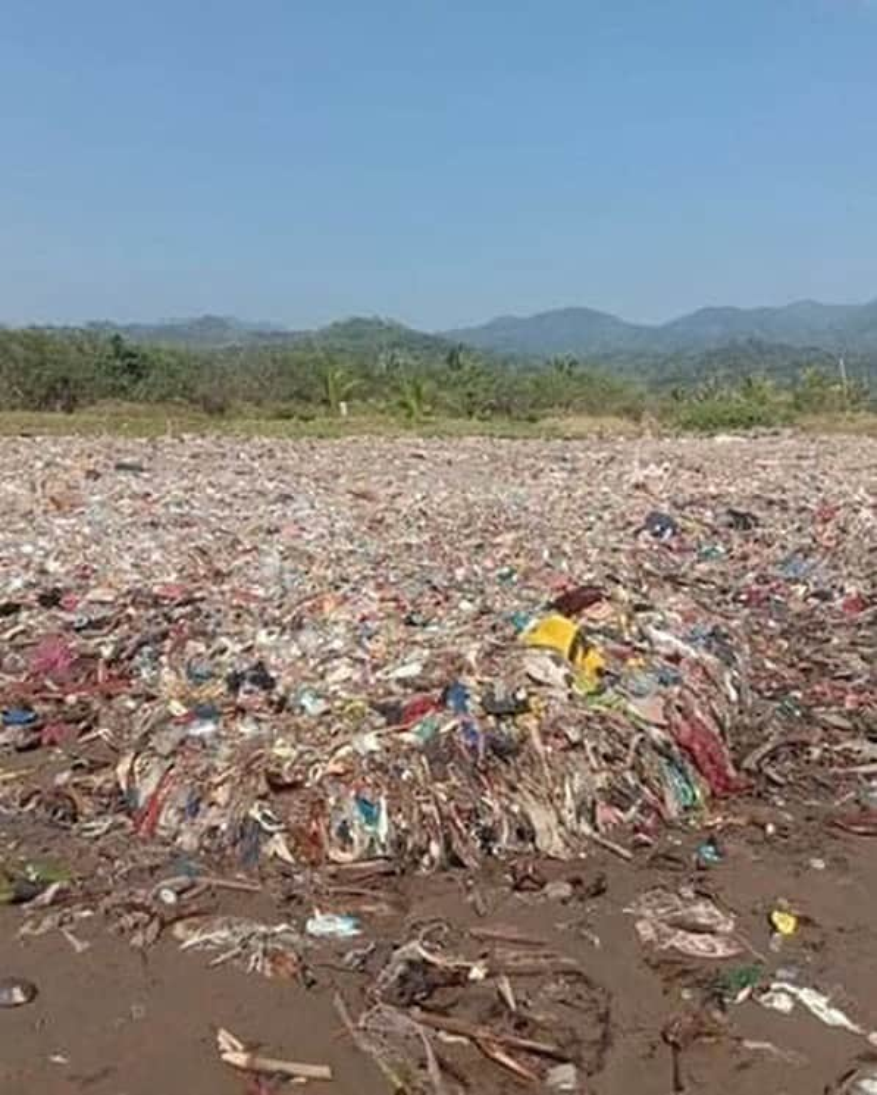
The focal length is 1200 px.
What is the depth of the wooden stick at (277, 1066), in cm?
338.7
